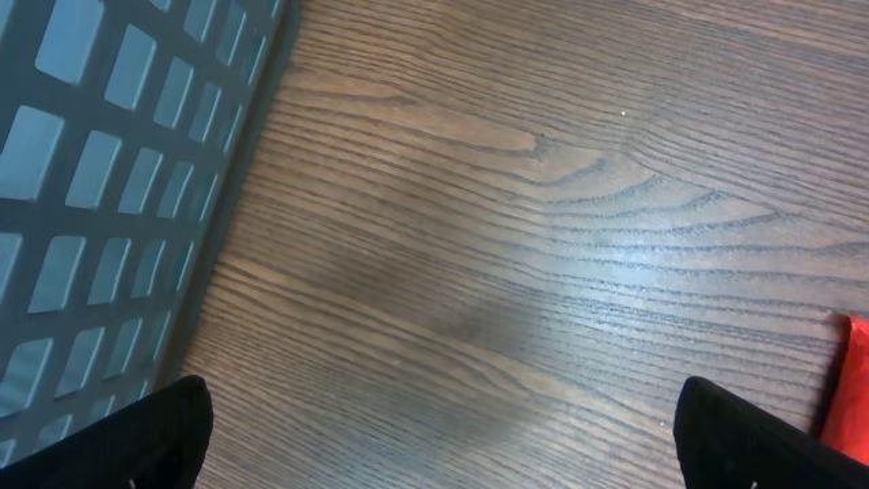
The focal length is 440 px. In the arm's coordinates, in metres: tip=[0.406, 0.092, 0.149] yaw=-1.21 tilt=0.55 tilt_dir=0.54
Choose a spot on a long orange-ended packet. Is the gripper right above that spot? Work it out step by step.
Long orange-ended packet: pixel (846, 425)
Going straight down, the gripper lands at: (464, 327)
Offset right in the picture ≈ 0.190 m
Offset up in the picture ≈ -0.044 m
Picture right, in the arm's axes = (cos(yaw), sin(yaw)) = (cos(-1.21), sin(-1.21)) = (0.353, -0.936)
Picture up, in the arm's axes = (-sin(yaw), cos(yaw)) = (0.936, 0.353)
Move = offset right × picture right + offset up × picture up = 0.190 × (0.353, -0.936) + (-0.044) × (0.936, 0.353) = (0.026, -0.193) m
New position = tip + move = (0.406, 0.092) + (0.026, -0.193) = (0.432, -0.101) m
Length of the move = √(0.026² + (-0.193)²) = 0.195 m
Lined up (within 0.02 m)? 0.195 ≥ 0.02, so no
